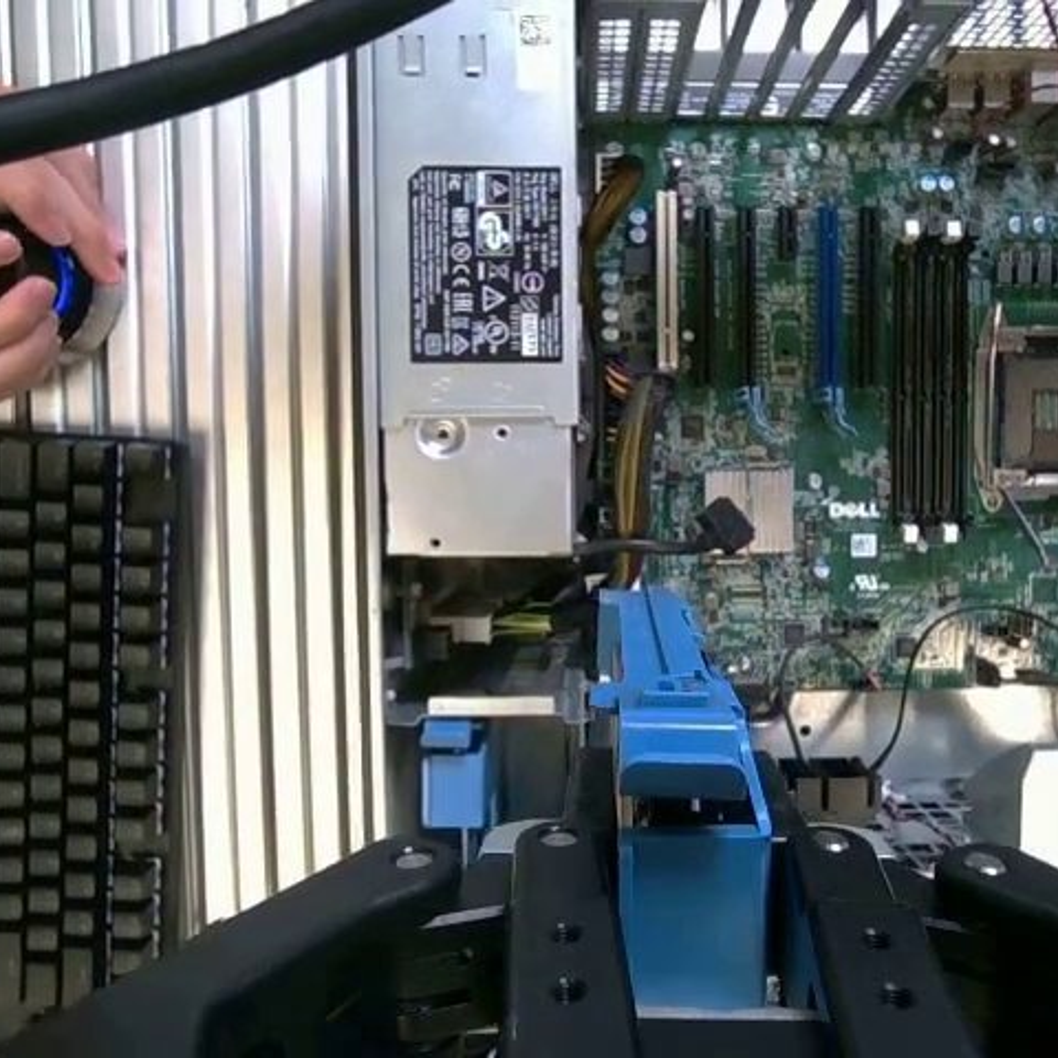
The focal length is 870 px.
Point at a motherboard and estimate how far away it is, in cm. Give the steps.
Pixel: (920, 353)
Edges: (899, 114), (918, 685)
Apparent span = sqrt((918 - 899)^2 + (685 - 114)^2) = 571 px
Actual span: about 29.3 cm
Distance = focal length * actual span / apparent span = 870 * 29.3 / 571 = 44.6 cm
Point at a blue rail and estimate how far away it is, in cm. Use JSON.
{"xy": [682, 772], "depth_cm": 11.4}
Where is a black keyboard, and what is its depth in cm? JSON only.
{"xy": [38, 704], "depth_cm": 42.7}
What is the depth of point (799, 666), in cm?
45.3
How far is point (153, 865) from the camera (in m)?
0.44
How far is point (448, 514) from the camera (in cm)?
29.3
